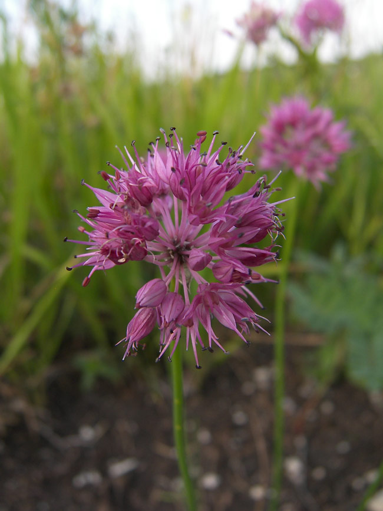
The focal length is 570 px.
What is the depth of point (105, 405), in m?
0.243
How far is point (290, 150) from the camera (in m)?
0.210
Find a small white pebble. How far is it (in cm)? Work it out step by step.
Position in the image: (122, 467)
Edges: (108, 473), (138, 461)
Apparent size = sqrt((138 - 108)**2 + (473 - 461)**2) = 32 px
True size ~ 1.2 cm
Distance = focal length * true size / apparent size = 570 * 1.2 / 32 = 21.4 cm
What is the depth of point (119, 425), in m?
0.236
